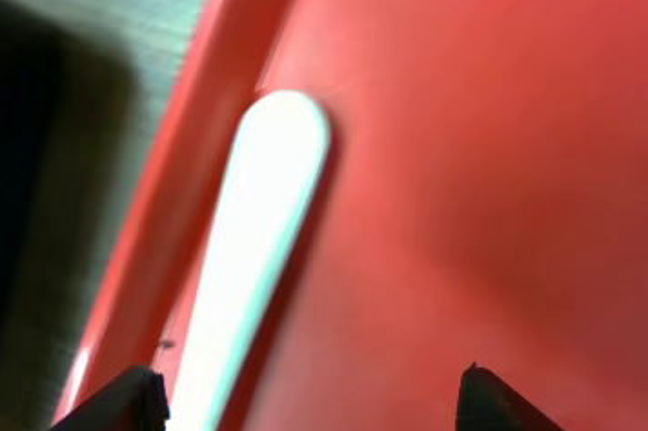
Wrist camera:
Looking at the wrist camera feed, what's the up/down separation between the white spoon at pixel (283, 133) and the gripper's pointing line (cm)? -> up 2.2
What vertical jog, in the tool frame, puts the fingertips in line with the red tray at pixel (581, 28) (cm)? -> up 4.8
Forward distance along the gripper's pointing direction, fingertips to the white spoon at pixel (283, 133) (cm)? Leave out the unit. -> 6.2
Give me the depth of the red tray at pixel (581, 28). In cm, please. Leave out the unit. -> 12.6
